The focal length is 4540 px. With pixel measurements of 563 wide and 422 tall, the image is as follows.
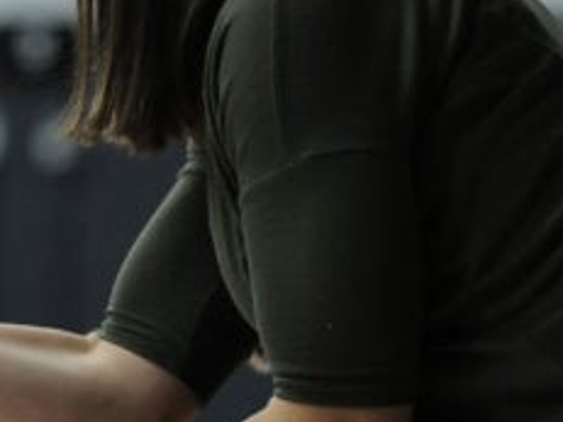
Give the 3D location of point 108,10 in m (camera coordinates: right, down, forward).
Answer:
(-0.11, -0.13, 2.95)

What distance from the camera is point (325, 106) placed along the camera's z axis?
8.76 feet

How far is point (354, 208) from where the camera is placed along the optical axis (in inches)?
104

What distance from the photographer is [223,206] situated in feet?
9.63

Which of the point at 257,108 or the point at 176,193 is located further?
the point at 176,193

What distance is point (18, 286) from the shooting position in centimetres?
926

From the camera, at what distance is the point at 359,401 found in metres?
2.66

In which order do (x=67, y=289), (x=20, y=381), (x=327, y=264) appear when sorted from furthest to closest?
(x=67, y=289) > (x=20, y=381) > (x=327, y=264)

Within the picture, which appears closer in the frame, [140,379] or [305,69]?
[305,69]

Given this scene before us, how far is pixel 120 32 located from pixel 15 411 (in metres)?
0.70

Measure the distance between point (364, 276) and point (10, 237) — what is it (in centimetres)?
669

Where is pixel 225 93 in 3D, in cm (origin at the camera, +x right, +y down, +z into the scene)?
(-3, -7, 275)

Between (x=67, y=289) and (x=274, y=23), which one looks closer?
(x=274, y=23)

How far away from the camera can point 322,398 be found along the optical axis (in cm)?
267

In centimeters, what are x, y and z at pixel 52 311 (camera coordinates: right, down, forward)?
(-46, 20, 919)

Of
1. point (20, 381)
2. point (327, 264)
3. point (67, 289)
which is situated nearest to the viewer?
point (327, 264)

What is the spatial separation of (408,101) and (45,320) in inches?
258

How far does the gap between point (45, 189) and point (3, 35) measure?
336 mm

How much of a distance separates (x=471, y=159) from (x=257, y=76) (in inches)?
5.7

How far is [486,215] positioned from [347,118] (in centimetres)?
13

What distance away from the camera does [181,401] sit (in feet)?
12.0

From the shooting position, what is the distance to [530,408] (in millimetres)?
2774

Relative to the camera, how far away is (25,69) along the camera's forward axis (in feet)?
30.5
